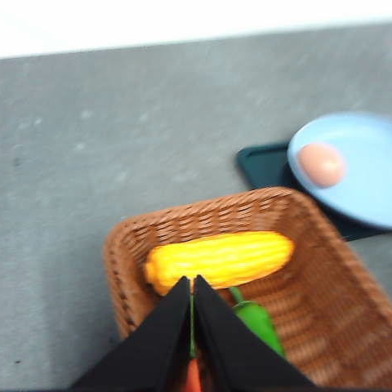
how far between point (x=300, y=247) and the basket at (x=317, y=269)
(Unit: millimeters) 28 millimeters.
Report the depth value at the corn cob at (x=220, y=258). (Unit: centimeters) 31.4 centimeters.
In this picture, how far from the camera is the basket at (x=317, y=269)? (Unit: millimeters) 334 millimeters.
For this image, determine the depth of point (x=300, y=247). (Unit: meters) 0.352 meters.
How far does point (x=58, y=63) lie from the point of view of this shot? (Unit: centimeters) 65.1 centimeters.
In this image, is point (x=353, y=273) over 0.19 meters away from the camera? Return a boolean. True
